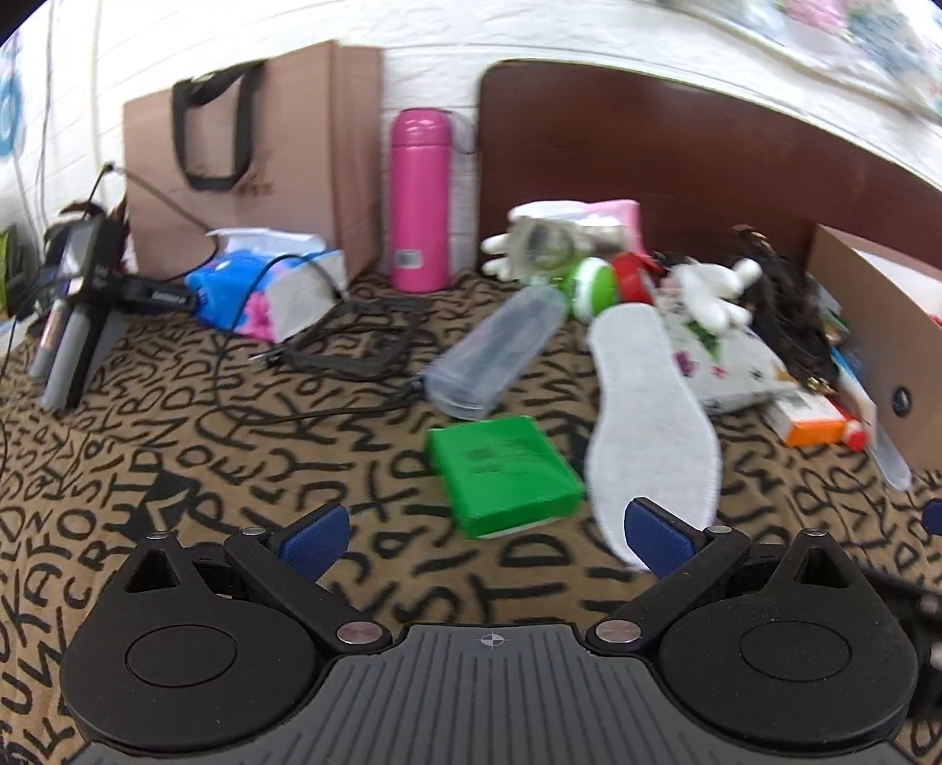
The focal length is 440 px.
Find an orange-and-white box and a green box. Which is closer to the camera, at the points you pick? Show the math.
Orange-and-white box: pixel (816, 421), depth ≈ 25.4 cm
Green box: pixel (507, 468), depth ≈ 21.5 cm
Comparison: 21.5 < 25.4
Closer to the camera: green box
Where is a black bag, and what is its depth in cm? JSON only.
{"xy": [789, 318], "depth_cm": 29.5}
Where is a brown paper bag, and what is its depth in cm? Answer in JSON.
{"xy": [248, 159], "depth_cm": 34.7}
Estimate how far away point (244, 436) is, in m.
0.257
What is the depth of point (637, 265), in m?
0.387
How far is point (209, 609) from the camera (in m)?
0.059
